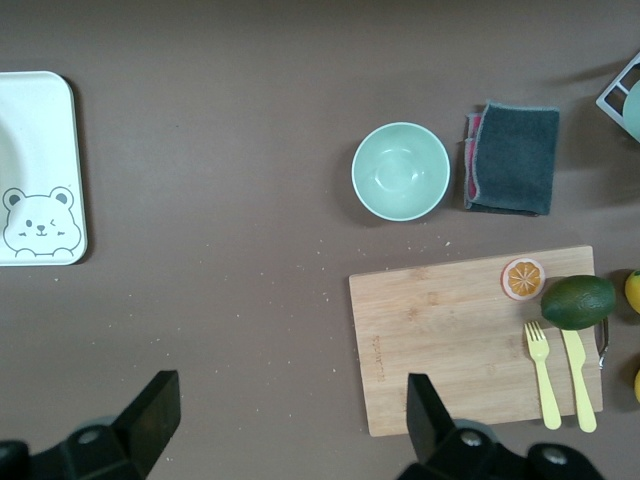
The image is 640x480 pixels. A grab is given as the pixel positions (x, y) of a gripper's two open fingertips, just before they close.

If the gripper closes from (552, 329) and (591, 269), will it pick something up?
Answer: Yes

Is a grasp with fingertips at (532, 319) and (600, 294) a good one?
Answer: No

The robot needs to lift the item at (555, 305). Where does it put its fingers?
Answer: [[568, 267], [582, 332]]

